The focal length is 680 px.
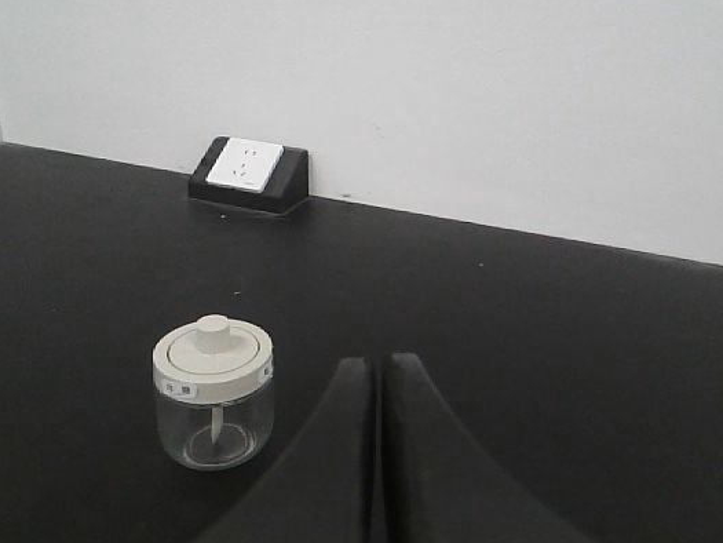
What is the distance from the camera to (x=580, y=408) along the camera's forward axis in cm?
57.0

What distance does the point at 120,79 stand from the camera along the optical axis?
103.6 centimetres

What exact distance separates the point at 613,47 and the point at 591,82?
4.5 centimetres

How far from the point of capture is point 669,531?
457 mm

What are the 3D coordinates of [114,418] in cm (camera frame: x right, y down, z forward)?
(-19.0, 11.3, 53.8)

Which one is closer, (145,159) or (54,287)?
(54,287)

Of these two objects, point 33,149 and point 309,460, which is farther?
point 33,149

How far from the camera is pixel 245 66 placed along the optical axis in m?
0.952

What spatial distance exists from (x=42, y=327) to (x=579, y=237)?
632 millimetres

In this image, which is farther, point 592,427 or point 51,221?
point 51,221

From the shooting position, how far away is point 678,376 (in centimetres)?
61.7

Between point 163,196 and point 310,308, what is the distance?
376 mm

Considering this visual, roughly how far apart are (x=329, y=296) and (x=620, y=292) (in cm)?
32.3

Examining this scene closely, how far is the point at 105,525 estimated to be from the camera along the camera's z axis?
17.50 inches

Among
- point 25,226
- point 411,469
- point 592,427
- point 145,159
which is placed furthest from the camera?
point 145,159

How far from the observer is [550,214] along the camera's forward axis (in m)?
0.882

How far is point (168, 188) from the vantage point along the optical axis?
99.7 cm

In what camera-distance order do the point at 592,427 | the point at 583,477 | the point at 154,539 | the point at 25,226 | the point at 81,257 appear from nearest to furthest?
the point at 154,539
the point at 583,477
the point at 592,427
the point at 81,257
the point at 25,226

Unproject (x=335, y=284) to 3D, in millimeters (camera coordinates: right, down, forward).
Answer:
(-29, 14, 745)

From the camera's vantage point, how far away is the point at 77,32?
102.8cm

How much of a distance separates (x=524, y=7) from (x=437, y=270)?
327 millimetres

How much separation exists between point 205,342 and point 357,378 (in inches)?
14.50

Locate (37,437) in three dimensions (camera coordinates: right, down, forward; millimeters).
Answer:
(-238, 122, 515)
